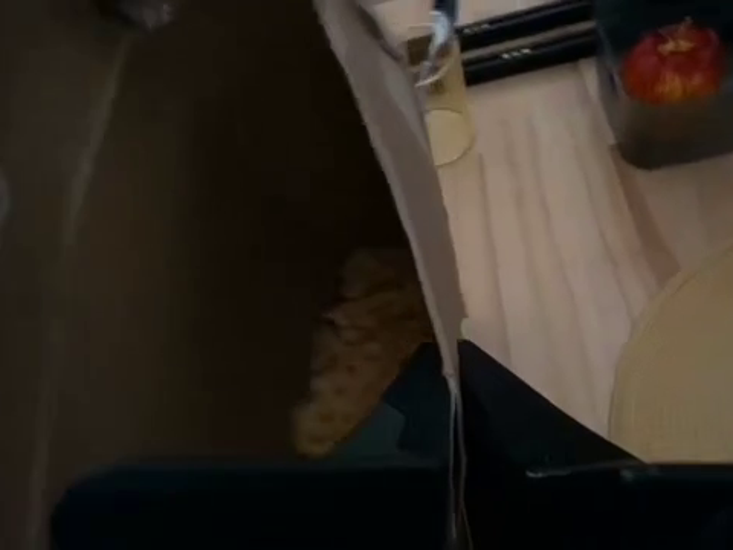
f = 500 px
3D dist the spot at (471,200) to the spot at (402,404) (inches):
16
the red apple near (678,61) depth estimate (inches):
14
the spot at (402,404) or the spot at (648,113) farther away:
spot at (648,113)
